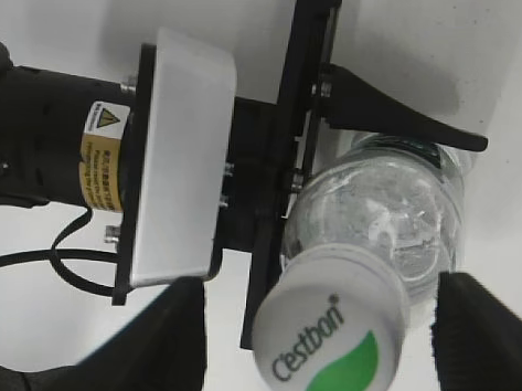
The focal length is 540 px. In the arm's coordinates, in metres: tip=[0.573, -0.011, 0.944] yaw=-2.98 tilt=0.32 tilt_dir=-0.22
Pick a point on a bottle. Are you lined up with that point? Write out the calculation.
Bottle: pixel (374, 225)
Going straight down, the gripper lands at: (321, 314)
Error right in the image ≈ 0.005 m
Error up in the image ≈ 0.008 m
Image right, in the arm's axes = (cos(yaw), sin(yaw)) = (cos(-2.98), sin(-2.98)) = (-0.987, -0.161)
Image up, in the arm's axes = (-sin(yaw), cos(yaw)) = (0.161, -0.987)
Move = error right · image right + error up · image up = 0.005 · (-0.987, -0.161) + 0.008 · (0.161, -0.987) = (-0.004, -0.009) m
Target = tip + move = (0.573, -0.011) + (-0.004, -0.009) = (0.569, -0.020) m
Length of the move = √((-0.004)² + (-0.009)²) = 0.010 m
Lined up (within 0.02 m)? 0.010 < 0.02, so yes
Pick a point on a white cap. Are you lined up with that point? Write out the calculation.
White cap: pixel (330, 325)
Going straight down, the gripper lands at: (321, 314)
Error right in the image ≈ 0.006 m
Error up in the image ≈ 0.005 m, ignoring height (the point only appears below the landing spot because of the viewpoint)
Image right, in the arm's axes = (cos(yaw), sin(yaw)) = (cos(-2.98), sin(-2.98)) = (-0.987, -0.161)
Image up, in the arm's axes = (-sin(yaw), cos(yaw)) = (0.161, -0.987)
Move = error right · image right + error up · image up = 0.006 · (-0.987, -0.161) + 0.005 · (0.161, -0.987) = (-0.005, -0.006) m
Target = tip + move = (0.573, -0.011) + (-0.005, -0.006) = (0.568, -0.017) m
Length of the move = √((-0.005)² + (-0.006)²) = 0.008 m
Lined up (within 0.02 m)? 0.008 < 0.02, so yes
